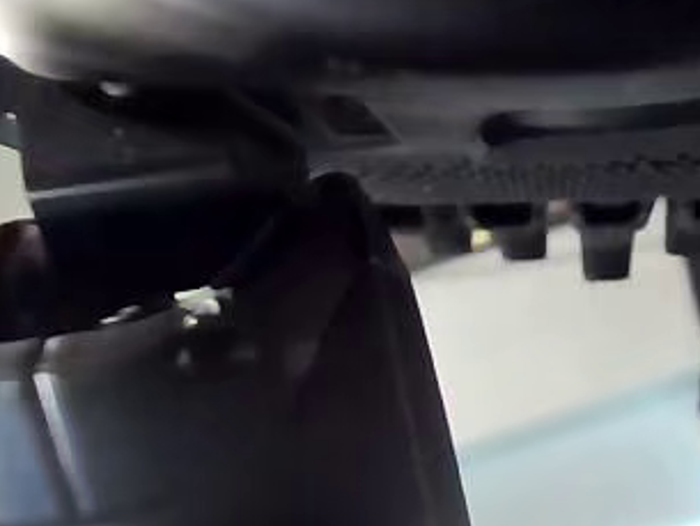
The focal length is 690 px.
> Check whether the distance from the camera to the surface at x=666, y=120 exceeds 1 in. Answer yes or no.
yes
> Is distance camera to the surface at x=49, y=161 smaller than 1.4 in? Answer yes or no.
no
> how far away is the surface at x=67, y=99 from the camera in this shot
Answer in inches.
around 2.9 in
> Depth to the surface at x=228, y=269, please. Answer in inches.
around 2.5 in
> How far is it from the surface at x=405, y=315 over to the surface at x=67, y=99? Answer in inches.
around 1.5 in
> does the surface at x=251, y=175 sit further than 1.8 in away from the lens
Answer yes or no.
yes
